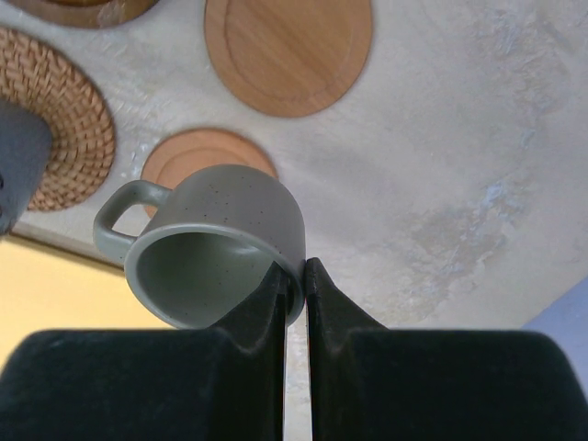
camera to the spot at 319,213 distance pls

26.4 cm

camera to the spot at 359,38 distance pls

19.6 cm

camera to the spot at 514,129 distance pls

24.4 cm

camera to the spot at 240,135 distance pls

22.5 cm

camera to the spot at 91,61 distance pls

19.4 cm

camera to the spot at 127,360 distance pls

3.3 cm

